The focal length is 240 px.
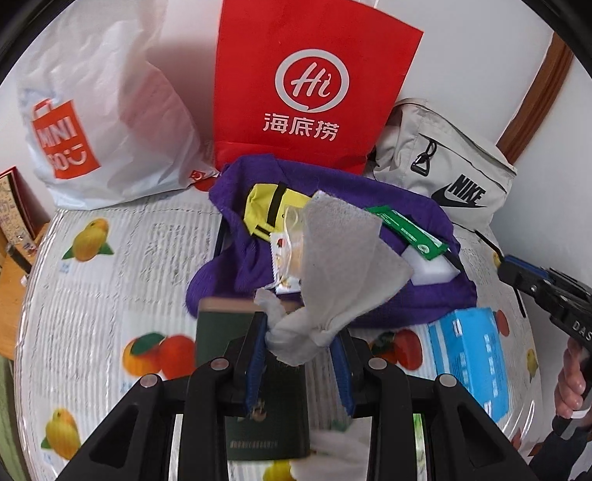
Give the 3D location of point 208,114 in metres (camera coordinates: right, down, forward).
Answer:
(-0.140, -0.207, 0.328)

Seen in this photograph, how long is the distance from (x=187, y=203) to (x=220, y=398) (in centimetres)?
27.3

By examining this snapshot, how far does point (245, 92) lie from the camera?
0.784 feet

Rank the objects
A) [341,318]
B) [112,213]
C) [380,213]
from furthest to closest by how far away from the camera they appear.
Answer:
1. [380,213]
2. [112,213]
3. [341,318]

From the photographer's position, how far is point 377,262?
0.09 metres

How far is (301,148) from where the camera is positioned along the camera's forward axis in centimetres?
31.0

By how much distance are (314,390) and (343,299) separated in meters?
0.15

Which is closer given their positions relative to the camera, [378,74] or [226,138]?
[378,74]

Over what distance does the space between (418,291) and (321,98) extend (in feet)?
0.89

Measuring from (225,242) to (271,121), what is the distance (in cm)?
16.2

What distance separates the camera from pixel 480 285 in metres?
0.33

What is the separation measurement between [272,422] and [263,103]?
314mm

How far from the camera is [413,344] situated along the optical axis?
9.40 inches

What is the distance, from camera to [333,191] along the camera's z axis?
0.34 metres

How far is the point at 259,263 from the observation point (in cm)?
24.7

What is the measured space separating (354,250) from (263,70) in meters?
0.24

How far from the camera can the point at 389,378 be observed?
0.212 ft

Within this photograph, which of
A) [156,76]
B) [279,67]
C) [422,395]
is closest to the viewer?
[422,395]

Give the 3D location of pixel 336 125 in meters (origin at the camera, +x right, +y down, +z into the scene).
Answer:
(0.052, -0.151, 0.283)

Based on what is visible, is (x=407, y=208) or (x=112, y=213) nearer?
(x=112, y=213)

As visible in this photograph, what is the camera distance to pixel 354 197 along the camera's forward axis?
0.35 metres

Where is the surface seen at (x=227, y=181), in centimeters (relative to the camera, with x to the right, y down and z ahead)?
(-8.1, -7.1, 27.0)

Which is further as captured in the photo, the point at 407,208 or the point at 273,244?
the point at 407,208
